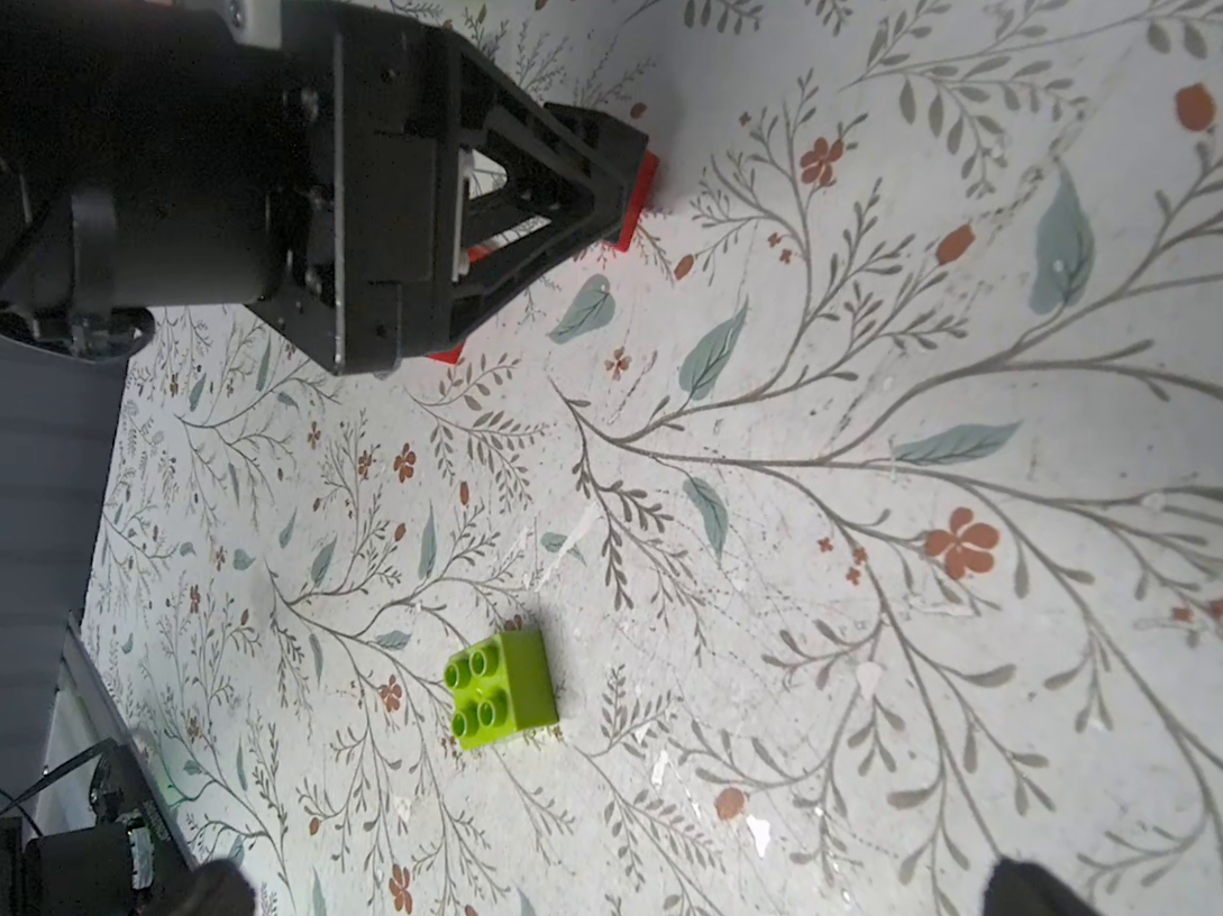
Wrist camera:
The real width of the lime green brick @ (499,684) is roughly 36 millimeters.
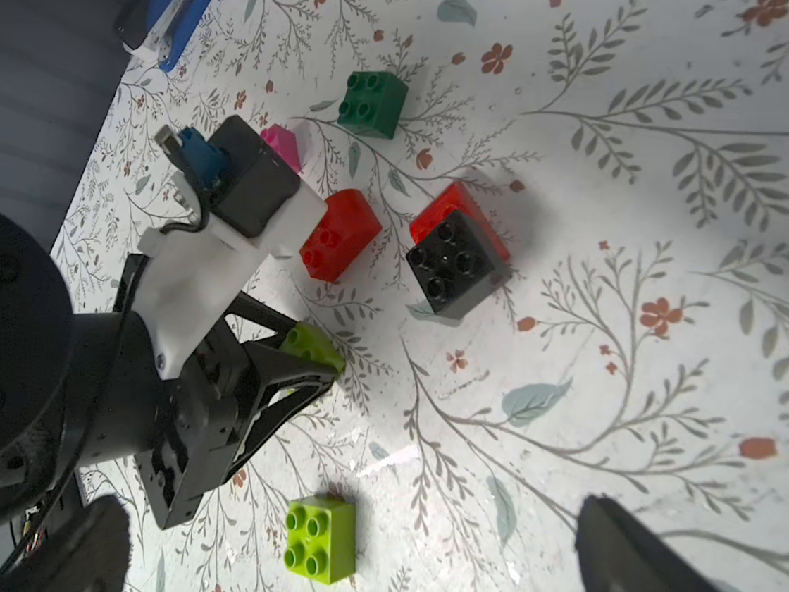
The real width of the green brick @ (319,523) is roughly 35 millimeters.
